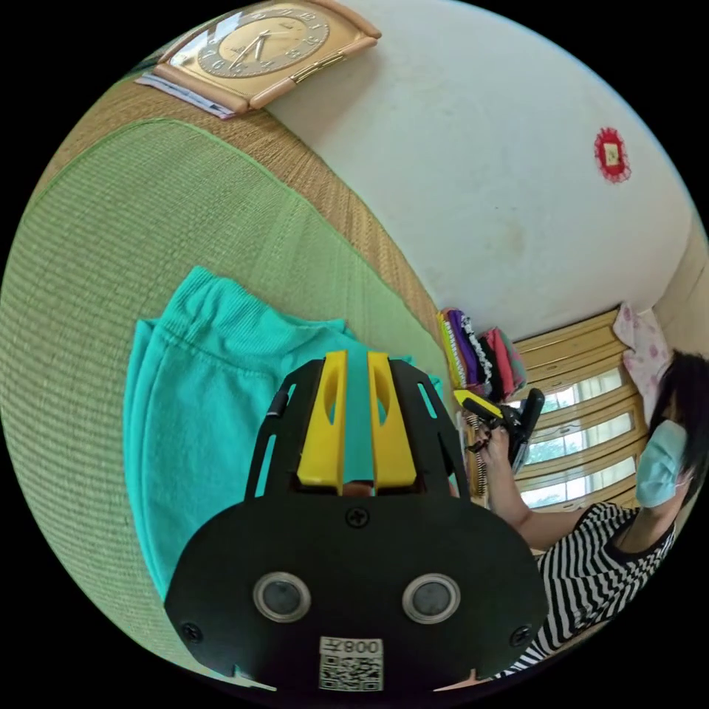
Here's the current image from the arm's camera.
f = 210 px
Input: Depth to the surface at (331,257), please. Round it. Write numbers in words.
Output: thirty-four centimetres
Input: In this picture, how far from the camera is the surface at (496,283)? Round it. Write numbers in words.
Output: ninety-four centimetres
Input: Does the camera see the surface at (281,183) from a shorter distance than the surface at (394,314)? (Y/N)
Output: Y
Input: What's the difference between how far the surface at (489,323) is and how far the surface at (356,216) is from the camera? Round it. Write numbers in words.
Output: eighty-seven centimetres
Input: camera to the surface at (304,459) distance pls
Round it. Write numbers in words.
Output: seven centimetres
